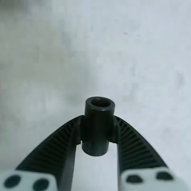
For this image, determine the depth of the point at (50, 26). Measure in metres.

0.130

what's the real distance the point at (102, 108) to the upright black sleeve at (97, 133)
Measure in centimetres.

1.8

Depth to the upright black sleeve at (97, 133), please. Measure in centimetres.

11.6

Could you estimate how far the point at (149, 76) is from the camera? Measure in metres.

0.140

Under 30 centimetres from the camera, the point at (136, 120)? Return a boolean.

true

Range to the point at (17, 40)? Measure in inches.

5.3

